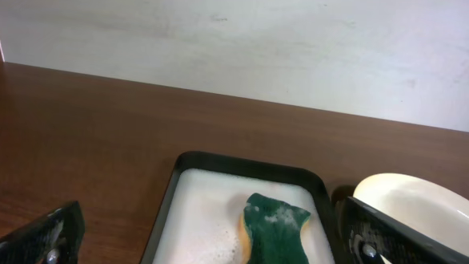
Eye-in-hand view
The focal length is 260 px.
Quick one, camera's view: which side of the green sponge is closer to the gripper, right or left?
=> left
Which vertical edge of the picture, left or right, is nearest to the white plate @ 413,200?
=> right
